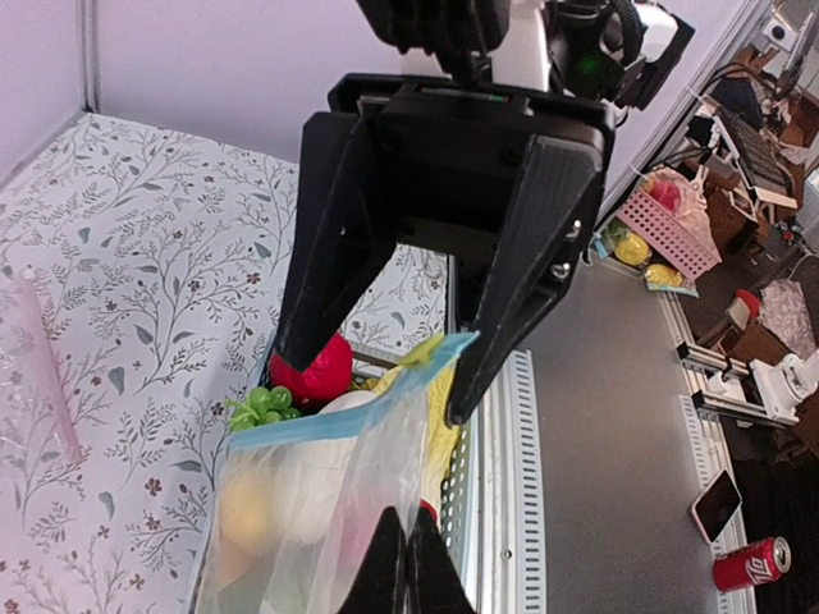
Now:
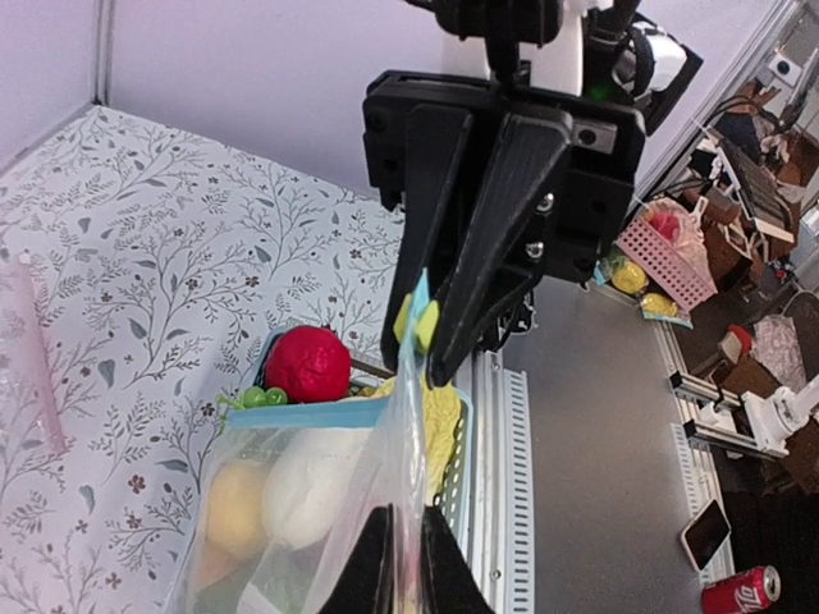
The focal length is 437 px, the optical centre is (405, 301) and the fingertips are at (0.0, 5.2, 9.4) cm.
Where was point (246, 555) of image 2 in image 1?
[260, 553]
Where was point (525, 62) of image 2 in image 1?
[484, 57]
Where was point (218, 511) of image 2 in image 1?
[230, 510]
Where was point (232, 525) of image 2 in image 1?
[245, 525]
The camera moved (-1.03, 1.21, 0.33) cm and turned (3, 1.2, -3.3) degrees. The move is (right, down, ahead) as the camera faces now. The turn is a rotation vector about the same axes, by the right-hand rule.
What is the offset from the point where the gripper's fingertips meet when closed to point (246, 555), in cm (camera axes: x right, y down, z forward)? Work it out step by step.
In image 1: (260, 553)
Lens distortion: too large to triangulate
Depth ≈ 23.9 cm
Right of the camera ≈ -10.3 cm
Down from the camera ≈ 16.6 cm
Offset = (right, down, depth) - fingertips = (-10.3, 16.6, 23.9) - (0.0, 5.2, 9.4) = (-10.3, 11.4, 14.5) cm
Would the fingertips close on that exact spot? no
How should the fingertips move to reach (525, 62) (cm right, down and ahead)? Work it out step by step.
In image 1: (484, 57)
Lens distortion: too large to triangulate
Depth ≈ 13.0 cm
Right of the camera ≈ 4.1 cm
Down from the camera ≈ -8.2 cm
Offset = (right, down, depth) - fingertips = (4.1, -8.2, 13.0) - (0.0, 5.2, 9.4) = (4.1, -13.4, 3.6) cm
Would the fingertips close on that exact spot? no
